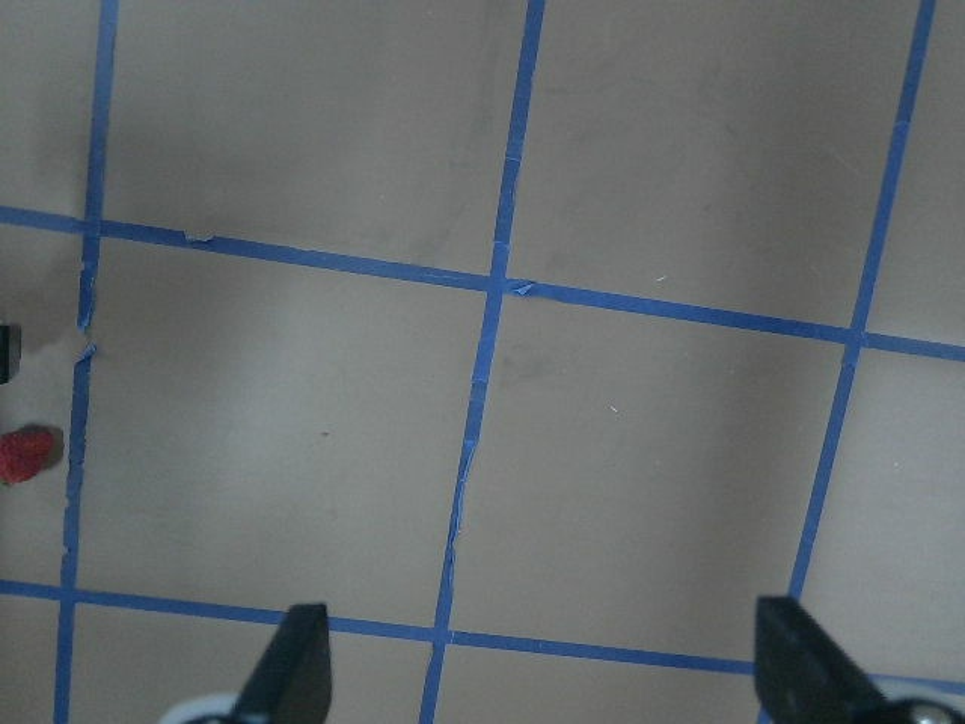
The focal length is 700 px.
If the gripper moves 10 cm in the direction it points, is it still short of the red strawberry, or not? Yes
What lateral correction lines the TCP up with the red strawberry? 28.9 cm to the left, approximately.
